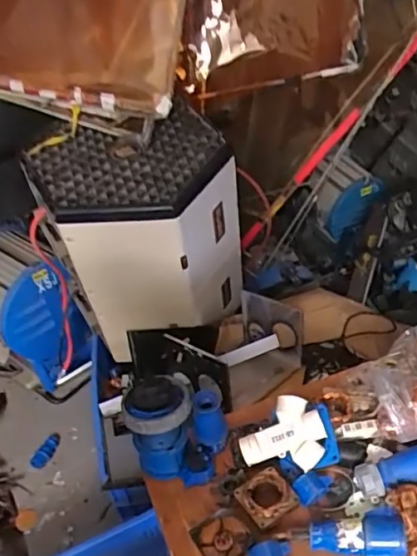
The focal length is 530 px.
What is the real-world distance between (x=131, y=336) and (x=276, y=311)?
41.8cm

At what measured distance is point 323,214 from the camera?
7.380 ft

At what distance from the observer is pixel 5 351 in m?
1.791

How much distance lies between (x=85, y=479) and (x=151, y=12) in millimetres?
1358

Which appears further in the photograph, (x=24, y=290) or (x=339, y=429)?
(x=24, y=290)

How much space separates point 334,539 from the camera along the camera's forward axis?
751 mm

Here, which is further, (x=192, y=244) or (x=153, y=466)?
(x=192, y=244)

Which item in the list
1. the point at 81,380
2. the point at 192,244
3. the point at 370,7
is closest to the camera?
the point at 192,244

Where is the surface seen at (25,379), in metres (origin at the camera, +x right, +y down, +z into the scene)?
(-0.663, 0.376, 1.946)

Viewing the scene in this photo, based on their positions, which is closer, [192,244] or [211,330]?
[192,244]

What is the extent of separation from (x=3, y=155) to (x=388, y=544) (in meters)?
1.342

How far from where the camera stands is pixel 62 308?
1.751 metres

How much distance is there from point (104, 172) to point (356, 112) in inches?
31.18

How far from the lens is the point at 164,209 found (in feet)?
3.984

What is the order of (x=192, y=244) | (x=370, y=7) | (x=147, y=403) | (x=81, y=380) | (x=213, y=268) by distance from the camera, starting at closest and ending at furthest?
(x=147, y=403)
(x=192, y=244)
(x=213, y=268)
(x=370, y=7)
(x=81, y=380)

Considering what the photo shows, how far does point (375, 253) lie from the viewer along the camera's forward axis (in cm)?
178.8

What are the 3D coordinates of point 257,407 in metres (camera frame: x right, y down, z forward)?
(0.094, 0.247, 0.974)

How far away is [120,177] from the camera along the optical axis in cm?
126.7

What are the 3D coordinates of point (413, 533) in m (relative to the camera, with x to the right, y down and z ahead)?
(0.322, 0.400, 0.759)

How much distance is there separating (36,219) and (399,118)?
1.472 m

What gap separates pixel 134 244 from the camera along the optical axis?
1.290m

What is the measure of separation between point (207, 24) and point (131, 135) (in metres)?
0.452

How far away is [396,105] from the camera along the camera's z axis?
2138 millimetres
